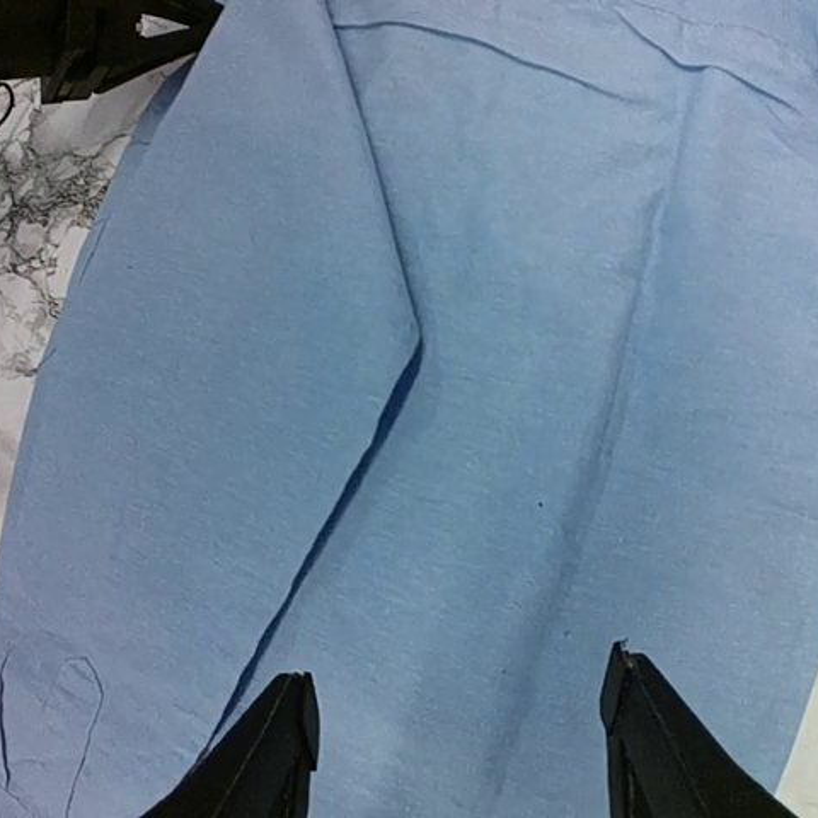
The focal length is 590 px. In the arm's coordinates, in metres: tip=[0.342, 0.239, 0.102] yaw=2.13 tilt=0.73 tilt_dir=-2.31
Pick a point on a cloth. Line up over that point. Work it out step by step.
Cloth: at (484, 339)
Where the gripper would land: (510, 628)
Offset right in the image ≈ -0.004 m
Offset up in the image ≈ 0.098 m
Image right, in the arm's axes = (cos(yaw), sin(yaw)) = (cos(2.13), sin(2.13)) = (-0.531, 0.848)
Image up, in the arm's axes = (-sin(yaw), cos(yaw)) = (-0.848, -0.531)
Move = offset right · image right + offset up · image up = -0.004 · (-0.531, 0.848) + 0.098 · (-0.848, -0.531) = (-0.081, -0.055) m
New position = tip + move = (0.342, 0.239) + (-0.081, -0.055) = (0.261, 0.184) m
Length of the move = √((-0.081)² + (-0.055)²) = 0.098 m
Lined up before moving (within 0.02 m)? 0.098 ≥ 0.02, so no
